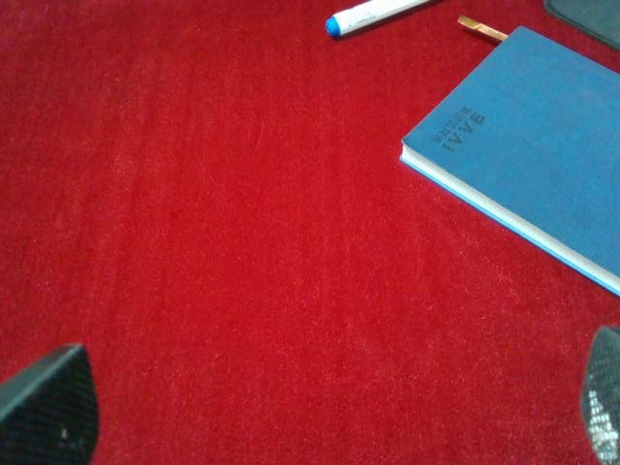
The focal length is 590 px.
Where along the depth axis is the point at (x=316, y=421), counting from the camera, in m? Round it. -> 0.33 meters
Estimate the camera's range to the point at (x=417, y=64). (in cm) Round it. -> 46 centimeters
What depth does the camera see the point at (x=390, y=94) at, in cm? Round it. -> 45 centimeters
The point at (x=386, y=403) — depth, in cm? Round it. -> 33 centimeters
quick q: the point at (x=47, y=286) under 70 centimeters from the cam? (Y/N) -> Y
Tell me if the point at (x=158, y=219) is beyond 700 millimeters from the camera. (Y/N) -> N
